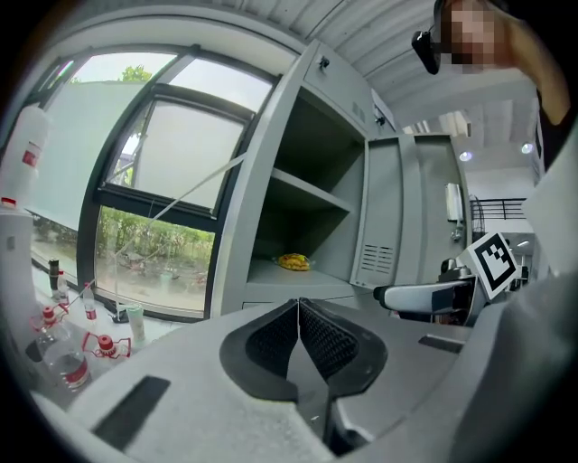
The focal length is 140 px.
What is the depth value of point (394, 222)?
roughly 0.273 m

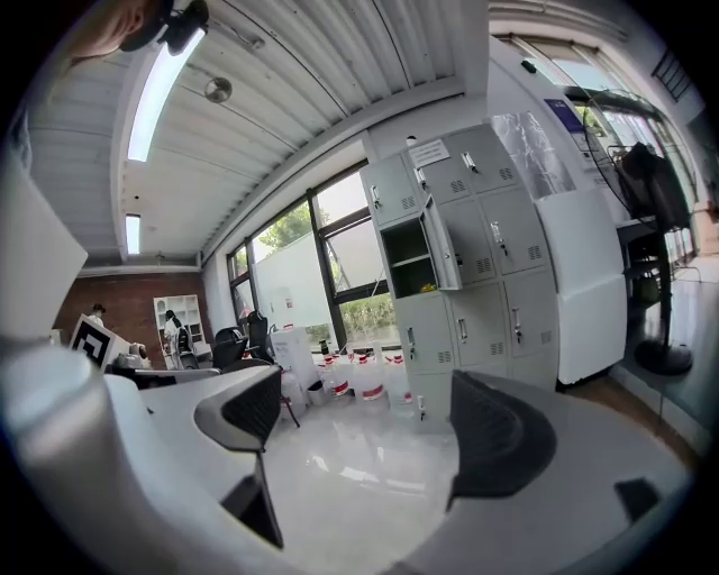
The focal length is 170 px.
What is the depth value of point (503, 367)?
roughly 0.706 m

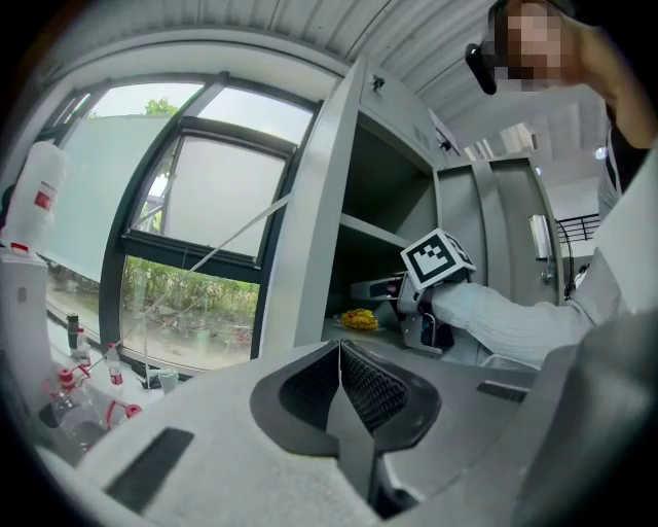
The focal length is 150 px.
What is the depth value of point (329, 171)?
roughly 0.185 m

